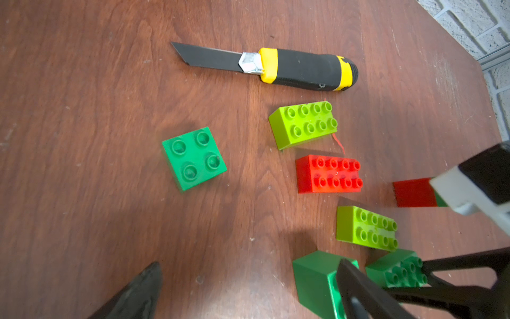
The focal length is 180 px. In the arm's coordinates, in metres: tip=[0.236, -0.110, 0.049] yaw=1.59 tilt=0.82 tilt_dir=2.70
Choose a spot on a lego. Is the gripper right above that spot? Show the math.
Lego: at (195, 161)
Spot straight below the gripper: (228, 251)
Offset right in the picture ≈ -0.029 m
Offset up in the picture ≈ 0.056 m
Picture right, in the arm's axes = (cos(yaw), sin(yaw)) = (cos(1.59), sin(1.59)) = (-0.019, 1.000)
Picture up, in the arm's axes = (-sin(yaw), cos(yaw)) = (-1.000, -0.019)
Move = offset right · picture right + offset up · picture up = -0.029 · (-0.019, 1.000) + 0.056 · (-1.000, -0.019) = (-0.055, -0.030) m
New position = tip + move = (0.236, -0.110) + (-0.055, -0.030) = (0.181, -0.140) m
Length of the move = √((-0.055)² + (-0.030)²) = 0.063 m
Lined up (within 0.02 m)? 0.063 ≥ 0.02, so no
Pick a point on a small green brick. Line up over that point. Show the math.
Small green brick: at (364, 227)
Spot straight below the gripper: (228, 251)
Offset right in the picture ≈ 0.128 m
Offset up in the picture ≈ 0.012 m
Picture right, in the arm's axes = (cos(yaw), sin(yaw)) = (cos(1.59), sin(1.59)) = (-0.019, 1.000)
Picture up, in the arm's axes = (-sin(yaw), cos(yaw)) = (-1.000, -0.019)
Move = offset right · picture right + offset up · picture up = 0.128 · (-0.019, 1.000) + 0.012 · (-1.000, -0.019) = (-0.014, 0.128) m
New position = tip + move = (0.236, -0.110) + (-0.014, 0.128) = (0.222, 0.018) m
Length of the move = √((-0.014)² + 0.128²) = 0.129 m
Already lined up (within 0.02 m)? 0.129 ≥ 0.02, so no
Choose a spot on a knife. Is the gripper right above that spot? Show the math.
Knife: at (303, 70)
Spot straight below the gripper: (228, 251)
Offset right in the picture ≈ 0.069 m
Offset up in the picture ≈ 0.154 m
Picture right, in the arm's axes = (cos(yaw), sin(yaw)) = (cos(1.59), sin(1.59)) = (-0.019, 1.000)
Picture up, in the arm's axes = (-sin(yaw), cos(yaw)) = (-1.000, -0.019)
Move = offset right · picture right + offset up · picture up = 0.069 · (-0.019, 1.000) + 0.154 · (-1.000, -0.019) = (-0.155, 0.066) m
New position = tip + move = (0.236, -0.110) + (-0.155, 0.066) = (0.081, -0.044) m
Length of the move = √((-0.155)² + 0.066²) = 0.168 m
Lined up (within 0.02 m)? 0.168 ≥ 0.02, so no
